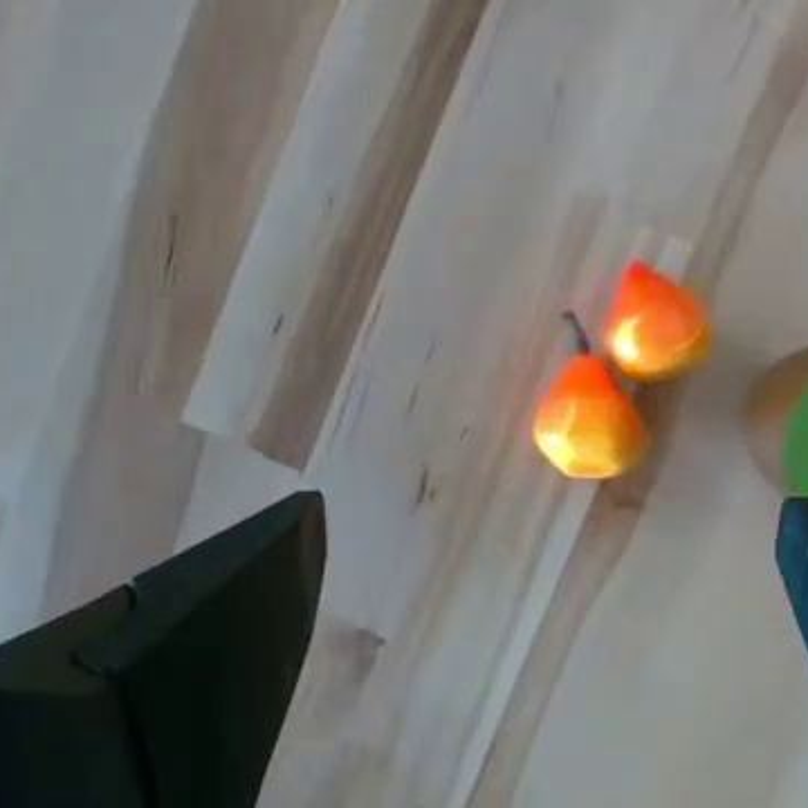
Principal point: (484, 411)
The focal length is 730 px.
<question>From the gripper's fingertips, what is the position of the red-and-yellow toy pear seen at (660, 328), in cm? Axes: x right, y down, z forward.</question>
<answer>[3.8, -4.1, 8.7]</answer>
